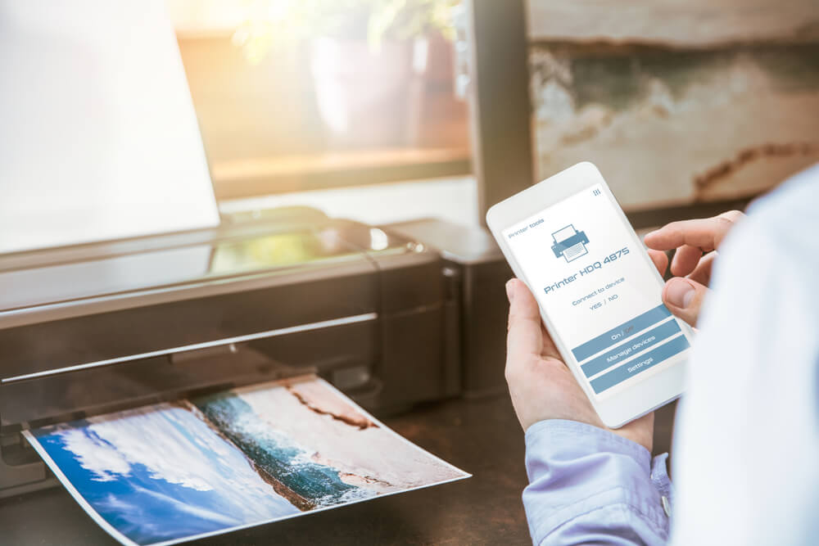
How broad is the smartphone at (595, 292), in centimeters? around 6.6 cm
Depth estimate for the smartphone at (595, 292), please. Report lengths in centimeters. around 63.0 cm
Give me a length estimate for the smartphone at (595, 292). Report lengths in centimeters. around 13.6 cm
